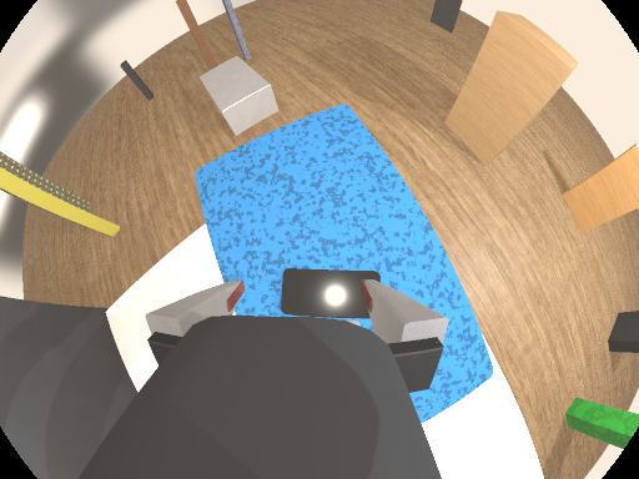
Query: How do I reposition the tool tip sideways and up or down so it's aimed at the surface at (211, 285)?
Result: About 19 cm to the left and 11 cm down.
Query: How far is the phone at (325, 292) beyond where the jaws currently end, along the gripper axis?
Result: Something like 22 cm.
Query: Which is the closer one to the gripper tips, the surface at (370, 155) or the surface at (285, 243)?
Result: The nearer one: the surface at (285, 243).
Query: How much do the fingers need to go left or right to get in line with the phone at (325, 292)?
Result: It's 2 cm to the right.
